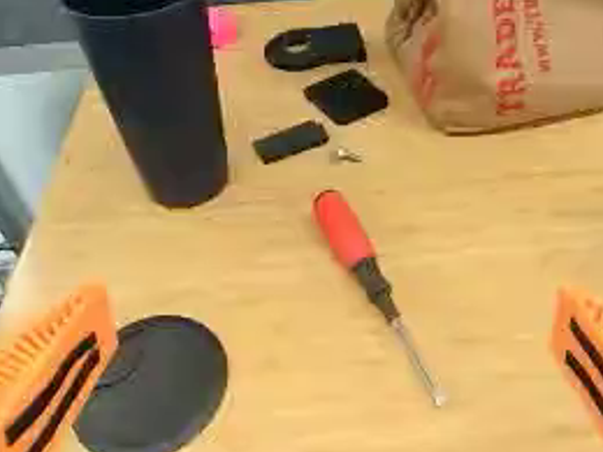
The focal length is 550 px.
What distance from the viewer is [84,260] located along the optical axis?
0.422 m

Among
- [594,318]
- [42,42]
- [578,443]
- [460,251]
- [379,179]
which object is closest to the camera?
[594,318]

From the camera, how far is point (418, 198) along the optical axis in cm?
43.7

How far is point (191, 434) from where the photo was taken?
1.058 ft

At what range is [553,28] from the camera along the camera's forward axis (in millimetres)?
441

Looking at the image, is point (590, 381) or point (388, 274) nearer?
point (590, 381)

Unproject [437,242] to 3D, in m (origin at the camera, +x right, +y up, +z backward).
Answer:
(0.099, -0.011, -0.405)

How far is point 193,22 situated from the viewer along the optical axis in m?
0.351

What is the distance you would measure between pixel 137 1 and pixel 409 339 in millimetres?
299

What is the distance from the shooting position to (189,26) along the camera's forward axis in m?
0.349

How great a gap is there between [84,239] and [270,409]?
204 millimetres

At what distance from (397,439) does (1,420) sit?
0.762ft

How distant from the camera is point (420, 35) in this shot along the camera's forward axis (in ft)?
1.546

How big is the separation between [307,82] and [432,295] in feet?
0.920

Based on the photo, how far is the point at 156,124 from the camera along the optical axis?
385mm

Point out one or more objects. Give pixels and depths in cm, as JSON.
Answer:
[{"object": "red screwdriver", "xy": [358, 256], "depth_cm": 37.8}, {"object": "black cup", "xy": [154, 86], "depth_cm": 36.2}, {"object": "black disc", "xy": [154, 392], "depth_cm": 34.1}]

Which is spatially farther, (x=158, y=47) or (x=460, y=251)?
(x=460, y=251)

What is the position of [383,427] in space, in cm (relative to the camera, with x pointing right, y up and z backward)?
(4.6, -11.2, -31.8)
